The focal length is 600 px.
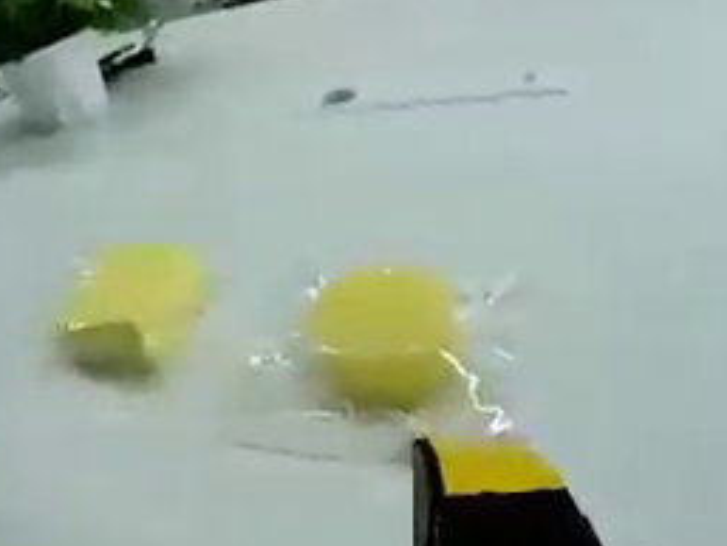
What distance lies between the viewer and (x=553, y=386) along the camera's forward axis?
29.9 cm

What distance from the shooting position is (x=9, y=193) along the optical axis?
0.648 meters

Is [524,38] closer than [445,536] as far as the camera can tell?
No

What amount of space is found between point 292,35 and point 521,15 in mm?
374

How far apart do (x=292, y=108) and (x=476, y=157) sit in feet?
0.846

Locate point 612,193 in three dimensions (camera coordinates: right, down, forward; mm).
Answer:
(186, -50, 411)

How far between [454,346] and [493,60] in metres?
0.452

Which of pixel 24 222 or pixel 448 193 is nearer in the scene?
pixel 448 193

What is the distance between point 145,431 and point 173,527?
73 mm

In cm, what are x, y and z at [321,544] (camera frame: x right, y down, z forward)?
(-1.2, 12.4, 25.3)

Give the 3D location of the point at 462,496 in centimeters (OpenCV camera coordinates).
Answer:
(1.7, 3.5, 8.9)

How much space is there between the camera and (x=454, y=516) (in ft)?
0.278

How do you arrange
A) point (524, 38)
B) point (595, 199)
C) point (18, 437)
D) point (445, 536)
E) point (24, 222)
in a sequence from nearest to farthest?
1. point (445, 536)
2. point (18, 437)
3. point (595, 199)
4. point (24, 222)
5. point (524, 38)

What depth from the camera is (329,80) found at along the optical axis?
702 mm

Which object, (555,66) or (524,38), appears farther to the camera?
(524,38)

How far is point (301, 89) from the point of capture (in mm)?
699

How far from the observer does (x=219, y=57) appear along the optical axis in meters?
0.896

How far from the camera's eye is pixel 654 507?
0.231 metres

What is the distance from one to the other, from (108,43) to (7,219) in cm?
62.1

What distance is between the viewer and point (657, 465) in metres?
0.248

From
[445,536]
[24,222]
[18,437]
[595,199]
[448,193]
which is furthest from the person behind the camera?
[24,222]

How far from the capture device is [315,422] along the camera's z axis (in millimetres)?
311

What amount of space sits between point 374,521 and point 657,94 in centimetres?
45.6
